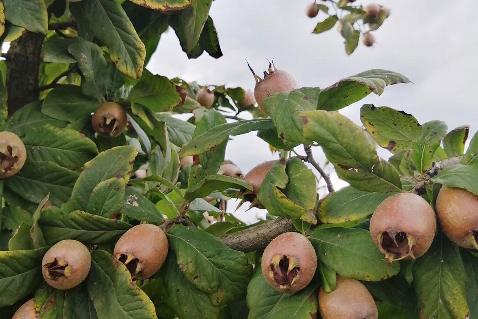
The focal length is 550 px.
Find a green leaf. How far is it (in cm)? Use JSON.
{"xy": [350, 152], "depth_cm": 35.2}
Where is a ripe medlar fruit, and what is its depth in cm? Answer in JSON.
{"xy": [403, 227], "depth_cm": 34.4}
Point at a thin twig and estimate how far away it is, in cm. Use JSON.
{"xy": [318, 168], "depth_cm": 43.6}
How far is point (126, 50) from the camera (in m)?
0.529
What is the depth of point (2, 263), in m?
0.398
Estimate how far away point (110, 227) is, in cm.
43.1
